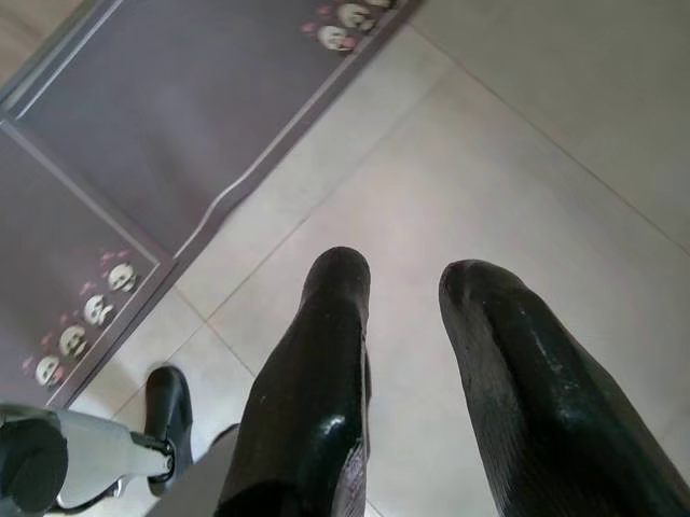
In this picture, how far from the camera is the point at [80, 195]?
Approx. 75.7 cm.
From where the camera is, is the point at [328, 24] the more distant one compared to the point at [510, 355]?
Yes.
Straight-line distance, the pale floor tiles at [539, 141] to the point at [80, 195]?
Approx. 77.8 cm.
Estimate the camera's range to the pale floor tiles at [539, 141].
Approx. 68.0 cm.
How far is the point at [263, 166] away from the point at [125, 227]?
Approx. 26.0 cm.
Please tell me the depth of the point at [263, 166] as seen from the camera.
Approx. 71.7 cm.
Range to the point at [125, 227]?
Approx. 73.6 cm.
